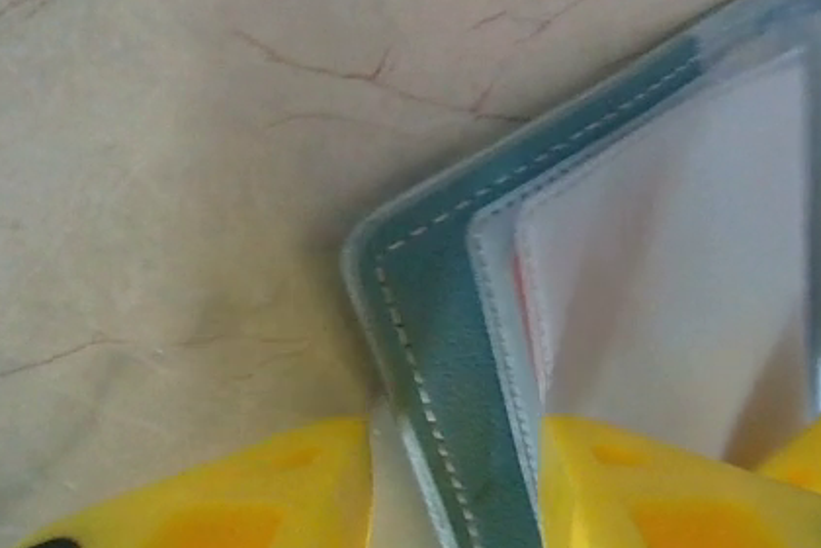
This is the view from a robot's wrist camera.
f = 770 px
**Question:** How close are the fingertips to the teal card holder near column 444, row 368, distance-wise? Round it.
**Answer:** Roughly 1 centimeter

